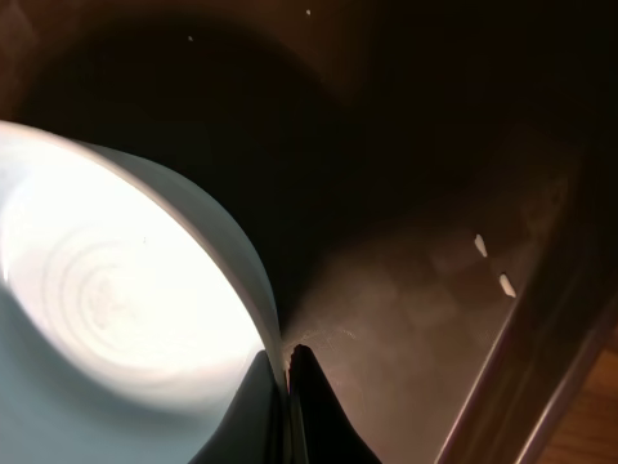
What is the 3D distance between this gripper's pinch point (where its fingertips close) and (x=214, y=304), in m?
0.035

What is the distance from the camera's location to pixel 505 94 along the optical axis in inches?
4.09

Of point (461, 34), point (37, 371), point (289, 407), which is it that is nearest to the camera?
point (289, 407)

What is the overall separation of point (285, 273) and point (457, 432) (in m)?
0.073

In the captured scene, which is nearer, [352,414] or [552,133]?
[552,133]

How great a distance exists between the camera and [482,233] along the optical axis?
114 millimetres

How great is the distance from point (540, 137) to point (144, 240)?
0.106m

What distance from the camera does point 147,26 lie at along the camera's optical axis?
0.351ft

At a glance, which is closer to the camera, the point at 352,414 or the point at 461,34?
the point at 461,34

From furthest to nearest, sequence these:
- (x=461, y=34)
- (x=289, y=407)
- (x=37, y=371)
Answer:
(x=37, y=371) > (x=461, y=34) > (x=289, y=407)

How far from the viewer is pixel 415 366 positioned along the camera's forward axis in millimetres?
127

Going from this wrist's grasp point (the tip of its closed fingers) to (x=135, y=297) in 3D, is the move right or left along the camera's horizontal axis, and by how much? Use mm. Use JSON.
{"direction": "left", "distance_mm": 44}

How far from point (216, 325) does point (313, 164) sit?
0.054 m

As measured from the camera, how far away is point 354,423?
13.5 cm

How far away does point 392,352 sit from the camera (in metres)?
0.127

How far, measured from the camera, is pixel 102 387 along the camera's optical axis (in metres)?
0.130

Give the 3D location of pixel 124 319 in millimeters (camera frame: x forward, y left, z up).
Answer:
(123, 56, -27)

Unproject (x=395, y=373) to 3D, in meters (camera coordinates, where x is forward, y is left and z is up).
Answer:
(0.129, -0.026, -0.043)

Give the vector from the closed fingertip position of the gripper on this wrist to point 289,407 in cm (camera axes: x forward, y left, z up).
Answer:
(-1.6, -0.4, 0.1)

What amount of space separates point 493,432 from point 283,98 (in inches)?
4.57

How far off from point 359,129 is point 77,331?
10.4 cm

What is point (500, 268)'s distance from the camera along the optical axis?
4.58 inches

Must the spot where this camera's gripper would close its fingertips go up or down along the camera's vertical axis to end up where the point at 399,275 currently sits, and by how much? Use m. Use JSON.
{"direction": "up", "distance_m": 0.022}

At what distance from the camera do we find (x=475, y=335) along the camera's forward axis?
123mm

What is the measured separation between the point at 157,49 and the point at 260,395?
9.1 centimetres

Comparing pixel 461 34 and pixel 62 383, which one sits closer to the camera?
pixel 461 34

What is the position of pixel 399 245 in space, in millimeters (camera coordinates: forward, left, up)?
(117, -25, -4)
